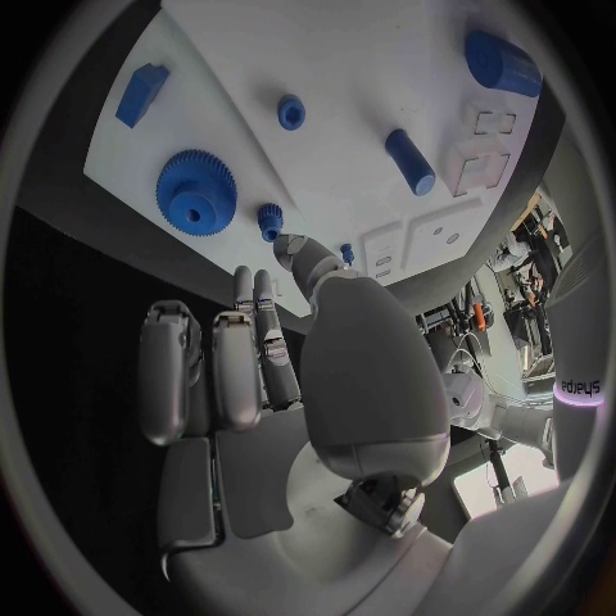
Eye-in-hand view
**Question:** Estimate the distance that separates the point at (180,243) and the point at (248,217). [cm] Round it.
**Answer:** approximately 8 cm

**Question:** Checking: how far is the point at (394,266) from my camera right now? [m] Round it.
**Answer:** approximately 0.24 m

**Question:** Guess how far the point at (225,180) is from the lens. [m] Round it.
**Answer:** approximately 0.09 m

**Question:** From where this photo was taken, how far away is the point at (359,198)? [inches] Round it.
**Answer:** approximately 5 in

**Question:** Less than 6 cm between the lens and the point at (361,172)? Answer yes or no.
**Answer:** no

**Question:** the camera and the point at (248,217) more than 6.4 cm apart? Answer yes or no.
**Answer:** yes

